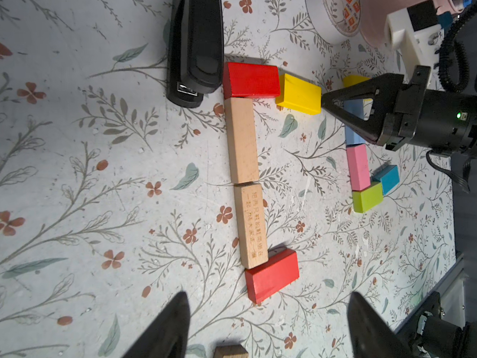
The lateral shift required before the jaws line up with the black stapler located at (198,26) is 4.9 centimeters to the left.
The TCP, moving up or down in the tool frame to center on the black stapler located at (198,26), needs to go 9.4 centimeters up.
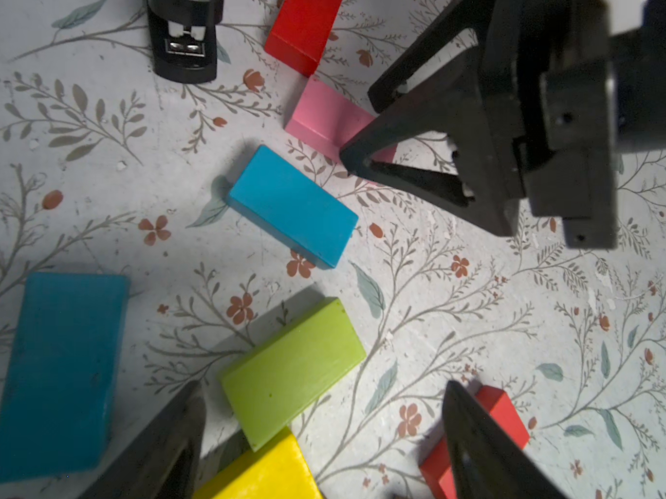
The lateral shift required before the jaws line up with the yellow block located at (260,475) is 2.4 centimeters to the left.
The TCP, moving up or down in the tool frame to center on the yellow block located at (260,475), needs to go 5.4 centimeters down.
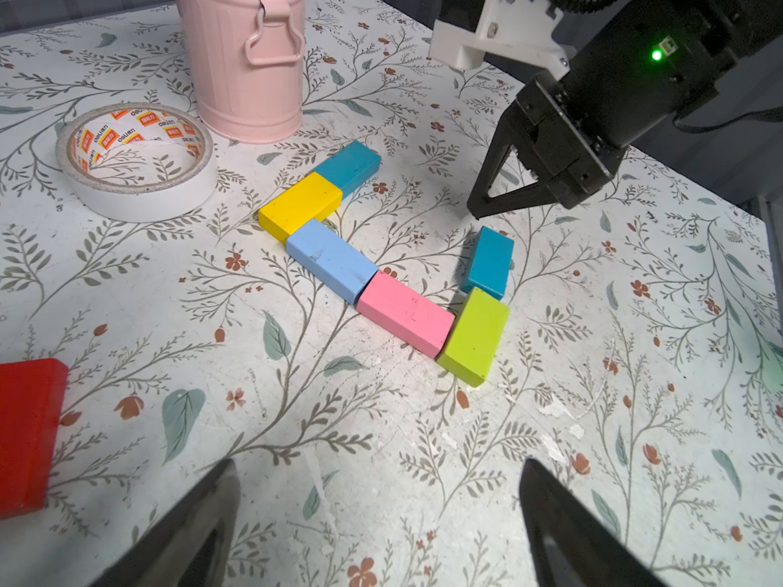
The lateral shift required before the jaws line up with the coloured blocks located at (405,316) is 1.8 centimeters to the right.
The TCP, moving up or down in the tool frame to center on the pink bucket located at (243,61), needs to go 11.3 centimeters up.
